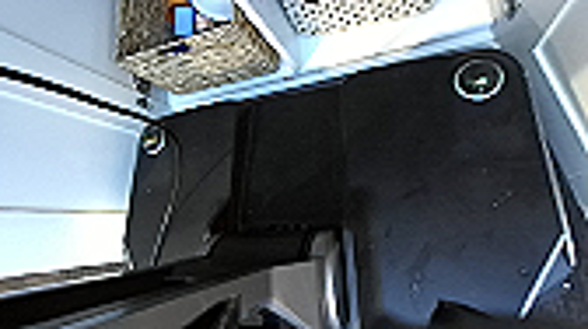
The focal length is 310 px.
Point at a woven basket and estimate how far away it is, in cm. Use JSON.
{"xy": [229, 57], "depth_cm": 65.8}
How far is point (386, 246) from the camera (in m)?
0.386
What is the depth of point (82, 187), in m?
0.606
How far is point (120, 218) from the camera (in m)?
0.674
